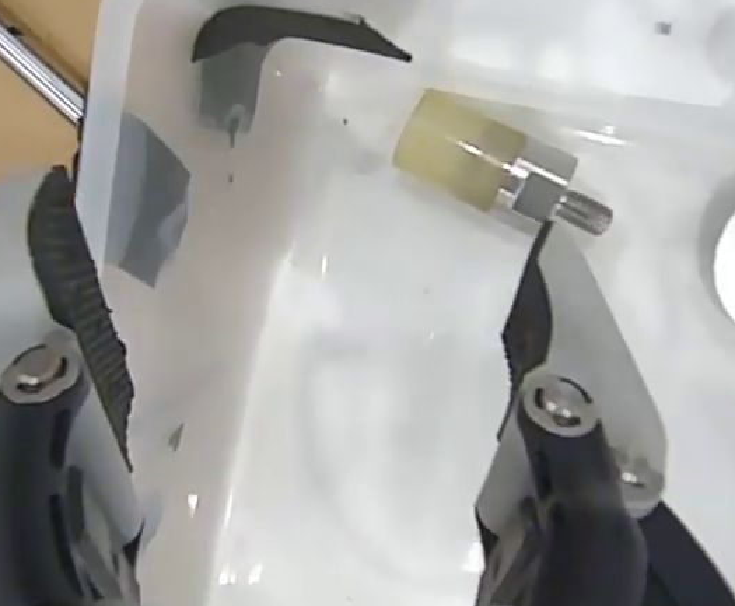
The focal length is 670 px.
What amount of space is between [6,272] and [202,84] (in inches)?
3.07

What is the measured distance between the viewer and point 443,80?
20.0 centimetres

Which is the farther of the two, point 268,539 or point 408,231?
point 268,539

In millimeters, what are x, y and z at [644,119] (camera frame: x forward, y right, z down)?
(190, 78, -51)

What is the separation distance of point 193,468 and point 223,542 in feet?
0.154

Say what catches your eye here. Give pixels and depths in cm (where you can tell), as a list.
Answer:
- small yellowish stud (494,165): 18.1 cm
- curved black clip (283,31)
- clear plastic tray (115,37)

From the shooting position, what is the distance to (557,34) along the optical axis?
190 millimetres

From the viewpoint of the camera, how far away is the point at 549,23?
0.623 ft

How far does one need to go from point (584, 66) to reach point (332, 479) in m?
0.155

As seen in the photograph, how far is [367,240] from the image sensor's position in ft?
0.709

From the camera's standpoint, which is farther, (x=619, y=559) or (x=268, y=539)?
(x=268, y=539)

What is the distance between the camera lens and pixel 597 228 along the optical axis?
190 millimetres

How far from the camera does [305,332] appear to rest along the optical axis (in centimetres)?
22.8

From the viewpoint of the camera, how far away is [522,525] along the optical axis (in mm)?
85

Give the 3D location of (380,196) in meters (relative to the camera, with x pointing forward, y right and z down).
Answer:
(0.212, 0.004, -0.034)

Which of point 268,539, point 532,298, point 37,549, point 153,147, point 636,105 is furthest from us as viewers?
point 268,539

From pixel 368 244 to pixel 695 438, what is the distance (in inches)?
4.36

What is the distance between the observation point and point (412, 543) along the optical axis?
0.237 metres
